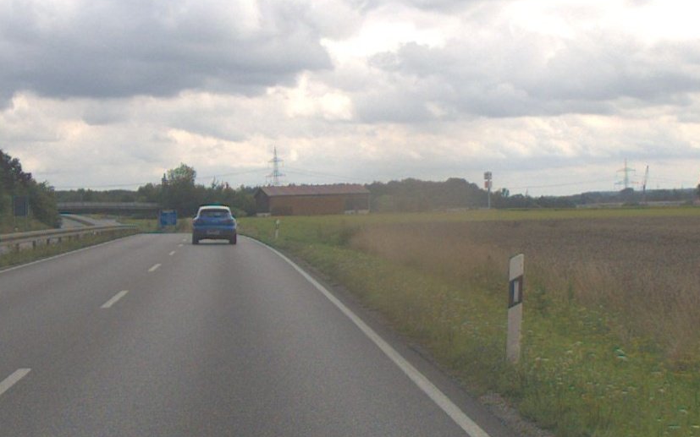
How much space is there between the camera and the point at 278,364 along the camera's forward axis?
13.0 meters

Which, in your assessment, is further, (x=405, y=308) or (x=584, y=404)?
(x=405, y=308)

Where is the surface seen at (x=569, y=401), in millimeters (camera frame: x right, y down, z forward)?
(1583, 1271, 10049)

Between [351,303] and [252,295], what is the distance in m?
2.23

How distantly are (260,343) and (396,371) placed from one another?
292 cm

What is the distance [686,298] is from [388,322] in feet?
12.6

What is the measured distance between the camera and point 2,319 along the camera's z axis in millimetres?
18226

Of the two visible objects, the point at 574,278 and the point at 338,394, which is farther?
the point at 574,278

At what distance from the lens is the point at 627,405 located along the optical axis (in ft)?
31.9

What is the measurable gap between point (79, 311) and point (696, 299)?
852 cm

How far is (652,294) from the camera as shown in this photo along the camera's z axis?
2085 centimetres

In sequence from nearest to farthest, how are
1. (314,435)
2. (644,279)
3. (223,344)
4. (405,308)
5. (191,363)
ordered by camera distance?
(314,435) → (191,363) → (223,344) → (405,308) → (644,279)

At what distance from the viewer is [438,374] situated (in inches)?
487

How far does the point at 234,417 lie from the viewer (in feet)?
31.9

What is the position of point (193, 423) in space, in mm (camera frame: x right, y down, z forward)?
(-1075, 1346, 9371)

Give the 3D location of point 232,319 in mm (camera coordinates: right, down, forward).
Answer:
(-1571, 1281, 18145)

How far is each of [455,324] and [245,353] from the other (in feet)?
10.5

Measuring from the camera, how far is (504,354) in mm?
12671

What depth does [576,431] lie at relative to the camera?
921 centimetres

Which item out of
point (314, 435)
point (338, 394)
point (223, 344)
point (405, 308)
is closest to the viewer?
point (314, 435)

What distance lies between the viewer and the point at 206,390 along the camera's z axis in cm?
1113

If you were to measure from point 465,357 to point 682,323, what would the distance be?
193 inches

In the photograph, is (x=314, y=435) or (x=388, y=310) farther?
(x=388, y=310)
